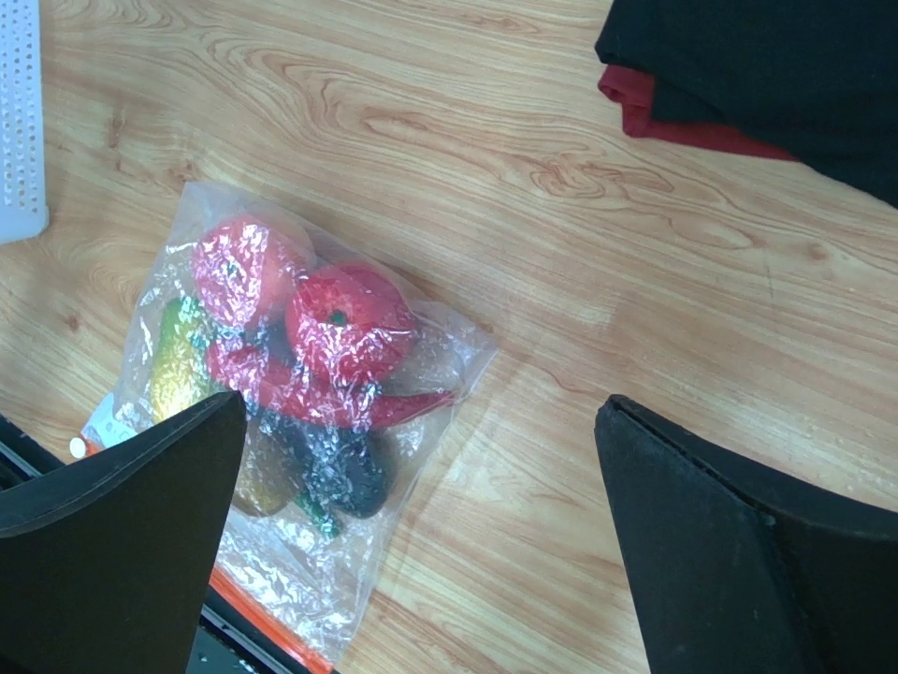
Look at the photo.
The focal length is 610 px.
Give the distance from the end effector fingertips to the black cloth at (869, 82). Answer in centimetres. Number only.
27.5

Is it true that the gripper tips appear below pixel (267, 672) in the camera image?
no

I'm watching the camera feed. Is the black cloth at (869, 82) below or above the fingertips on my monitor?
above

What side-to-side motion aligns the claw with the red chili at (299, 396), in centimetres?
7.0 to the left

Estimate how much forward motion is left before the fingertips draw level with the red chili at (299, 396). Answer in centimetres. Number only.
11.7

